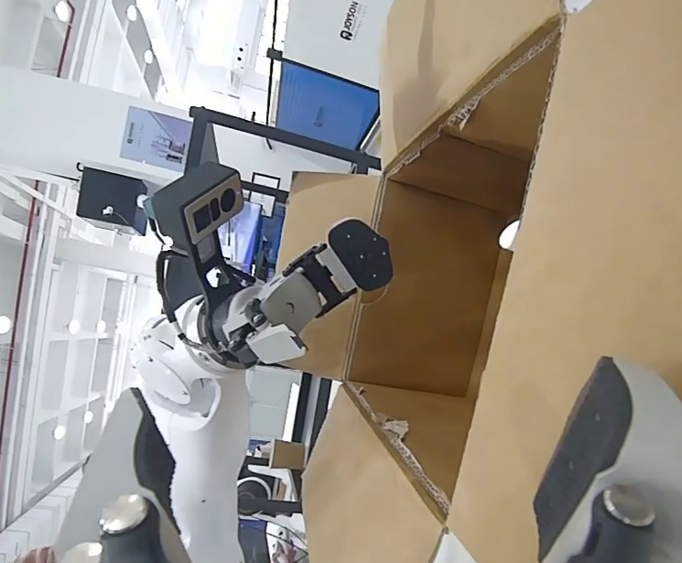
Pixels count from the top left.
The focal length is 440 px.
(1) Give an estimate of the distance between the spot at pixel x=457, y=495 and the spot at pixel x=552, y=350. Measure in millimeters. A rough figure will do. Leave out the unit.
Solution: 85
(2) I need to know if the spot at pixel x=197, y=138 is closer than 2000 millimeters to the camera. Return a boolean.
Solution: True
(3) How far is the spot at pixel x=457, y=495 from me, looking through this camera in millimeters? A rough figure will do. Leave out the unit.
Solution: 186
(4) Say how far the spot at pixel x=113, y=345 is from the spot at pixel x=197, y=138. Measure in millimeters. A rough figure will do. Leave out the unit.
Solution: 5682
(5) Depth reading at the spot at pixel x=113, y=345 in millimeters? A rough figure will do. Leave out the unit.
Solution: 5840
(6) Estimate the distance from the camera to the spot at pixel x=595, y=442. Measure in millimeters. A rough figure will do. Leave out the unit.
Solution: 76
